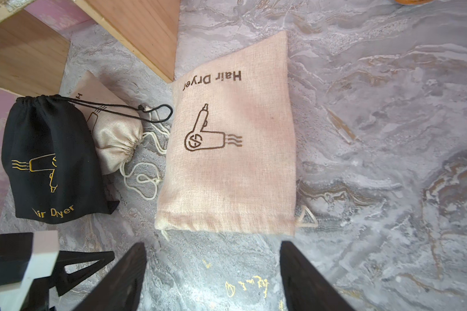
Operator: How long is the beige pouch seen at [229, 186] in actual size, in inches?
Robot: 9 inches
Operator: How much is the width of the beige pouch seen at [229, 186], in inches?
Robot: 6 inches
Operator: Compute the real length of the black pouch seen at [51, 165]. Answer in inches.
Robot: 8 inches
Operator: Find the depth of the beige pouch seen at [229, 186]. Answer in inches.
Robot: 9 inches
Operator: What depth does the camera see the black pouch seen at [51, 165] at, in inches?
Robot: 13 inches
